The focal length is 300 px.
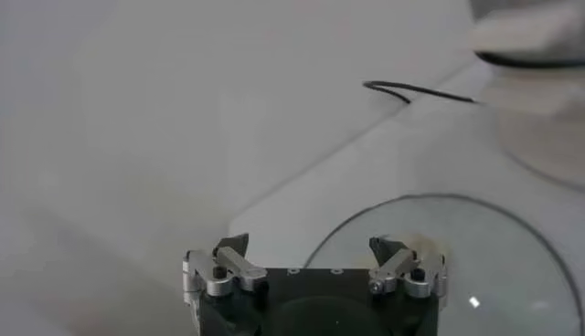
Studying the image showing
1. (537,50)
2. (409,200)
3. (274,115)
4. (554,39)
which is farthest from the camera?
(274,115)

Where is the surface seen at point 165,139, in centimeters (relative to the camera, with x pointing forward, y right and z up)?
(54.7, -23.4, 5.5)

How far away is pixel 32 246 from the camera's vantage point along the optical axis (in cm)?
56.3

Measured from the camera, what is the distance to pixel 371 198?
452 millimetres

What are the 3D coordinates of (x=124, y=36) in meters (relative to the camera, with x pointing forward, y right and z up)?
(0.473, -0.269, 0.210)

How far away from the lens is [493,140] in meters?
0.415

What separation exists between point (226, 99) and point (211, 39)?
0.330ft

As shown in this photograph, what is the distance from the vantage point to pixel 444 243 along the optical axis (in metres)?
0.328

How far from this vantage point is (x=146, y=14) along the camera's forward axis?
18.39 inches

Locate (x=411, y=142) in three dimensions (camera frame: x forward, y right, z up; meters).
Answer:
(0.510, 0.200, 0.045)

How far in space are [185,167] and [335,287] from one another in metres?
0.484

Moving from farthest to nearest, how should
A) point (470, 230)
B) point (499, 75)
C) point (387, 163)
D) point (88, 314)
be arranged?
point (88, 314)
point (387, 163)
point (470, 230)
point (499, 75)

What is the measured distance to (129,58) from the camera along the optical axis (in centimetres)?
48.6

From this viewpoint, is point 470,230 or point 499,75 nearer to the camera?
point 499,75

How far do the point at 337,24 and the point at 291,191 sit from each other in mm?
318

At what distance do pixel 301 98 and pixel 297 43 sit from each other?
0.318 feet

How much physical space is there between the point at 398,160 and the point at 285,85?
0.793 feet

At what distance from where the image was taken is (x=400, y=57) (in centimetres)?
58.5

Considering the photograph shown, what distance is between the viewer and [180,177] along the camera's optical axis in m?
0.578

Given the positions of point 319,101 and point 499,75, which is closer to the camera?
point 499,75

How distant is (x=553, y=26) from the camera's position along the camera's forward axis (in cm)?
20.5

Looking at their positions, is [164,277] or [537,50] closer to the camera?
[537,50]

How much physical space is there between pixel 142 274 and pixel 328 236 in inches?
17.41
